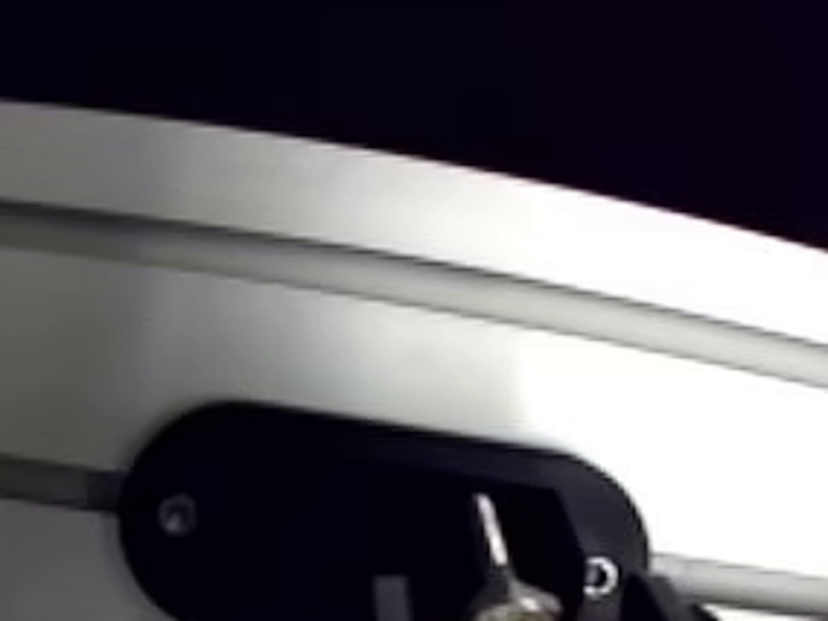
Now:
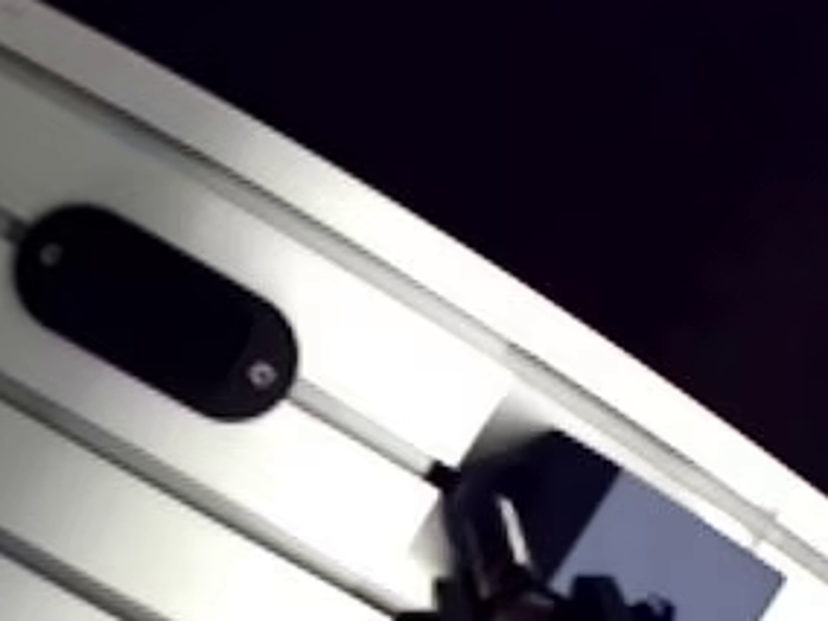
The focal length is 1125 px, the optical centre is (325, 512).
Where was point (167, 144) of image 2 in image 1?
[281, 251]
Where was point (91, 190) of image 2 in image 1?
[194, 378]
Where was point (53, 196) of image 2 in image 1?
[144, 413]
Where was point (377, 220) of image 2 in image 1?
[663, 253]
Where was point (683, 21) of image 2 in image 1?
out of view
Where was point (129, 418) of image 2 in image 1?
out of view
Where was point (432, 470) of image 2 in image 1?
out of view
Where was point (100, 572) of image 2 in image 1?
out of view
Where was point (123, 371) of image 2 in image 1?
out of view
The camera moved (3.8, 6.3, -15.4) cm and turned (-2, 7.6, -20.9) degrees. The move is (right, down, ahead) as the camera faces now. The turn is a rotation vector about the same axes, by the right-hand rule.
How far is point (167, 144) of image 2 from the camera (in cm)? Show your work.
Match in image 1: (281, 251)
Lens distortion: too large to triangulate
Depth by eye ≈ 37.2 cm
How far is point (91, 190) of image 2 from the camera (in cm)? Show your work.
Match in image 1: (194, 378)
Lens distortion: too large to triangulate
Depth by eye ≈ 36.4 cm
